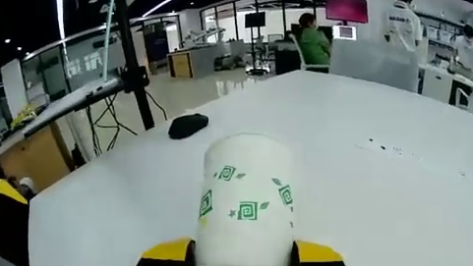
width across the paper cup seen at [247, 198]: 52 millimeters
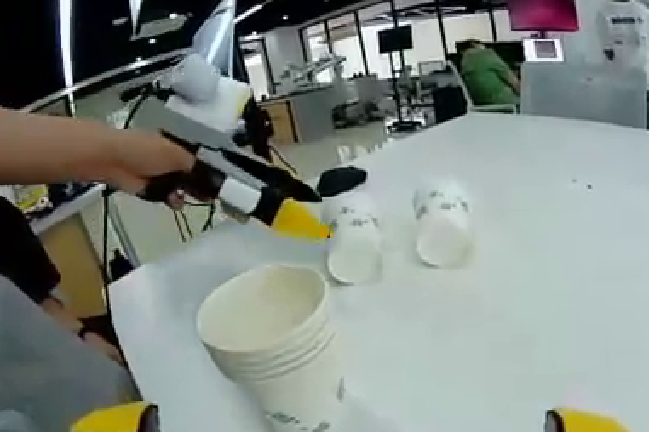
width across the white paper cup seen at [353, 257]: 51 millimeters
